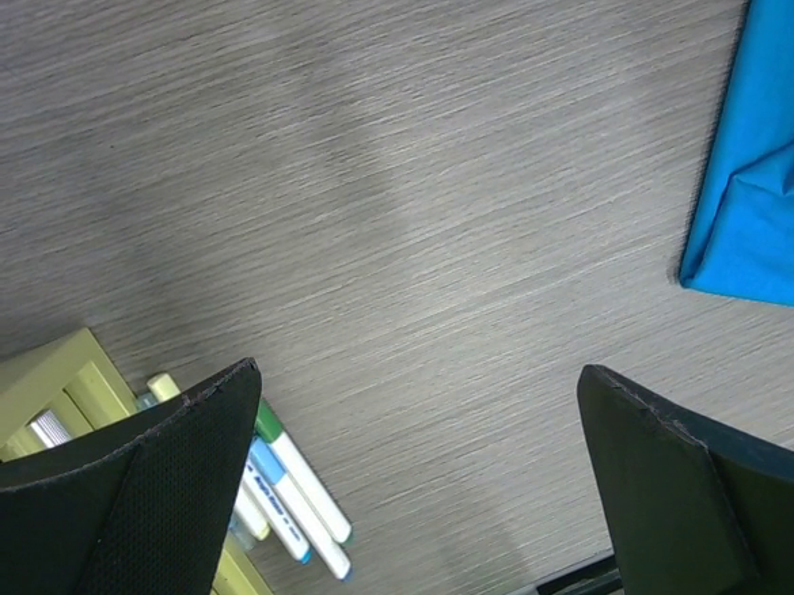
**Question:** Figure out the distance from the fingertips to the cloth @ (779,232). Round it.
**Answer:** The gap between the jaw tips and the cloth @ (779,232) is about 29 cm.

